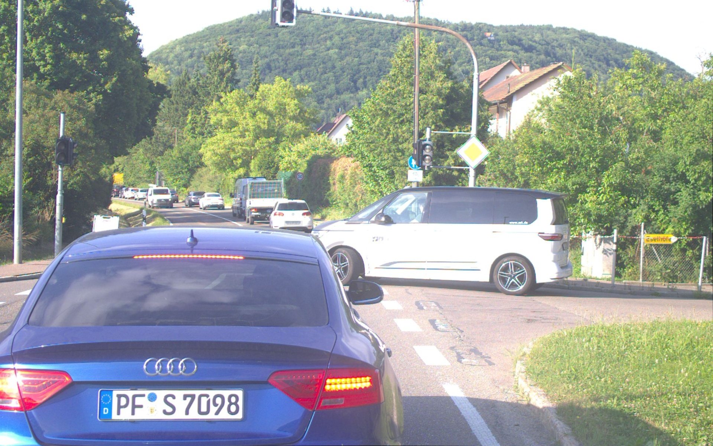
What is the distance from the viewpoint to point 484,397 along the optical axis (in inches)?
396

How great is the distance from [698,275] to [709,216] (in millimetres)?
1316

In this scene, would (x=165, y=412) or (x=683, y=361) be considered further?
(x=683, y=361)

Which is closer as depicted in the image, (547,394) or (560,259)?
(547,394)

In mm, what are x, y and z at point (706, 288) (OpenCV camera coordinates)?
(7451, 1475, 26919)

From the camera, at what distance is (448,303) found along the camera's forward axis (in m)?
19.3

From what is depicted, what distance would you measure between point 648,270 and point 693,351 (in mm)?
15467

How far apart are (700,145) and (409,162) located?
2634 centimetres

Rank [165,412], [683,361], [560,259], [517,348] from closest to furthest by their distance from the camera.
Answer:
[165,412]
[683,361]
[517,348]
[560,259]

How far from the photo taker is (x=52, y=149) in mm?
47205

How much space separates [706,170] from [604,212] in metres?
2.27

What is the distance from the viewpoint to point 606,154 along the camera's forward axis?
27.3 m

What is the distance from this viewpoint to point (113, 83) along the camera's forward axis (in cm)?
6981

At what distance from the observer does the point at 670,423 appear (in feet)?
28.2

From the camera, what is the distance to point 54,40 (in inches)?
2678

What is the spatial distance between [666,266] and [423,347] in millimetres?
15183

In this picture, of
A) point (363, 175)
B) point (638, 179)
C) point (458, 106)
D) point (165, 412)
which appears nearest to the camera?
point (165, 412)

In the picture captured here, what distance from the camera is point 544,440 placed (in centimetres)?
839

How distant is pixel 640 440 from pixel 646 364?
137 inches

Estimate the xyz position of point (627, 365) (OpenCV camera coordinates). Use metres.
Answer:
(2.43, 1.30, 11.31)

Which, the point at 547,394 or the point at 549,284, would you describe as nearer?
the point at 547,394

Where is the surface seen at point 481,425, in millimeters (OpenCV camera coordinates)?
(881, 1422, 8833)

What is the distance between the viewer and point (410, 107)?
53556mm
